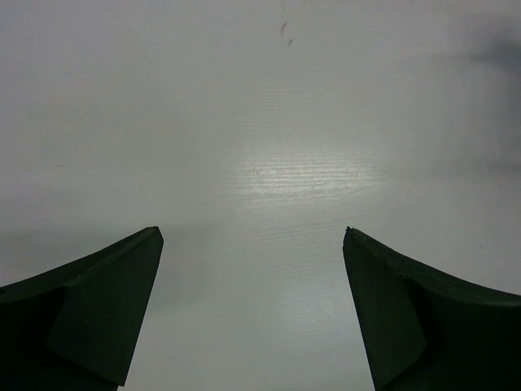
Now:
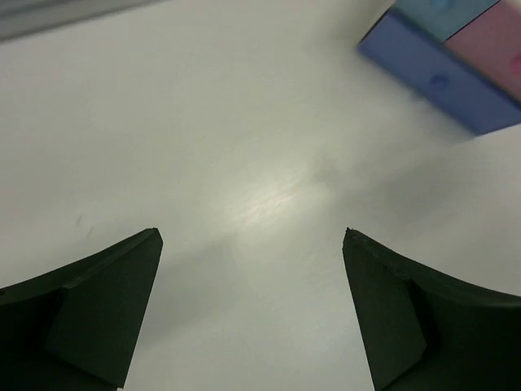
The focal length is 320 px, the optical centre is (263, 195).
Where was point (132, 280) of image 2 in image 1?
on the gripper
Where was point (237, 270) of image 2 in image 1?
[401, 139]
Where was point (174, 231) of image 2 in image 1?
[360, 78]
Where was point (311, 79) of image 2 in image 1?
out of view
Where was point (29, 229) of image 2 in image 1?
[237, 15]
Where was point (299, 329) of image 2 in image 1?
[435, 218]
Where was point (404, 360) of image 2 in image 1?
on the gripper
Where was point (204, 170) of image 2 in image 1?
[402, 34]
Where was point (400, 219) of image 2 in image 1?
out of view
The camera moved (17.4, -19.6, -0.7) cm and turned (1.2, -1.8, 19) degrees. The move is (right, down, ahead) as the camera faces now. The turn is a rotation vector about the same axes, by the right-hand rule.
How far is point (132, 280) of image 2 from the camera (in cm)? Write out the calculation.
Same point in image 1: it moves with the camera, so can't triangulate
Estimated depth: about 11.7 cm
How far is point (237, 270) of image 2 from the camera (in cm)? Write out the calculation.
Same point in image 1: (401, 139)
Lens distortion: small
With the camera's turn undone = (401, 139) rotated by (-1.2, 1.8, -19) degrees = (387, 101)
Shift in y = 101 - 270 = -169 px
Pixels from centre = 101 - 195 = -94 px
Depth = (focal length * move down - pixels from centre * move ahead) / shift = (320 * (-19.6) - (-94) * (-0.7)) / (-169) = (-6272 - 65.8) / (-169) = -6337.8 / (-169) = 37.5 cm
